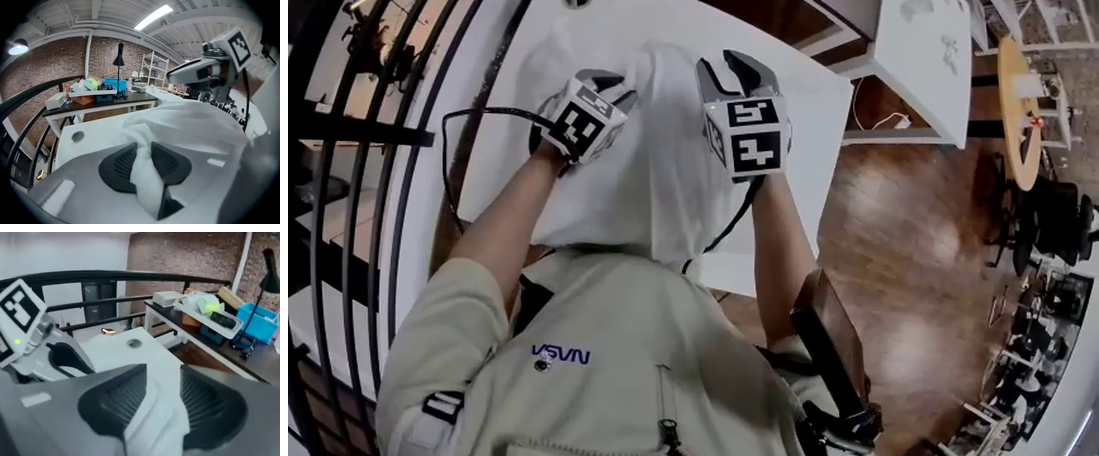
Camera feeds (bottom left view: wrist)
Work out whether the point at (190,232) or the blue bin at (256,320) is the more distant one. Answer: The point at (190,232).
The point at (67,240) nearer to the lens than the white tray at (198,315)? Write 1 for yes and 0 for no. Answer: 0
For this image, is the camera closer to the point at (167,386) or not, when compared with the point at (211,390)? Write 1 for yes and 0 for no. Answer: 0
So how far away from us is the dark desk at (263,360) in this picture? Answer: 38.9 centimeters.
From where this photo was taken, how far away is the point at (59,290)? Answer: 464.9 centimeters.
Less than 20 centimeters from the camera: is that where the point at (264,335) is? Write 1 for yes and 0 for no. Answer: 0
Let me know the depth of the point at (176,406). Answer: 29.6 centimeters.
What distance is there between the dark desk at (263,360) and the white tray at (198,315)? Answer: 42.2 centimeters.
